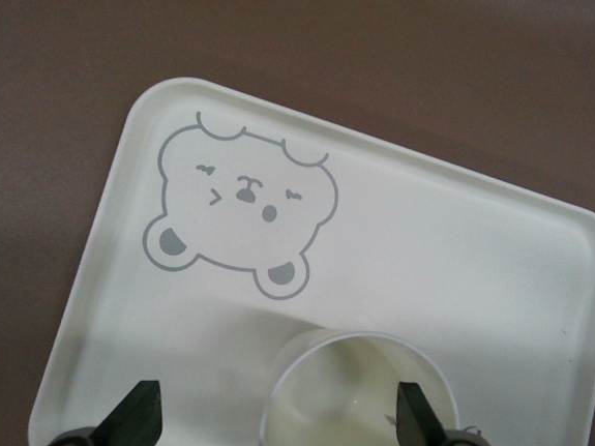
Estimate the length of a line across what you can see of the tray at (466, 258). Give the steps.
Actual size ≈ 31.2 cm
Edges: (80, 260), (590, 425)
Size in the image = √((590 − 80)² + (425 − 260)²) = 536 px
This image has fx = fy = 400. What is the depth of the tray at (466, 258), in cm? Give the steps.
Depth = focal length × actual size ÷ size in the image = 400 × 31.2 ÷ 536 = 23.3 cm
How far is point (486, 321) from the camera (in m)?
0.246
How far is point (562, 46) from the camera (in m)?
0.269
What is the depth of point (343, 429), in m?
0.218
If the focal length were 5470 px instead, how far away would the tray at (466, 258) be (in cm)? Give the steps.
Depth = focal length × actual size ÷ size in the image = 5470 × 31.2 ÷ 536 = 318.4 cm
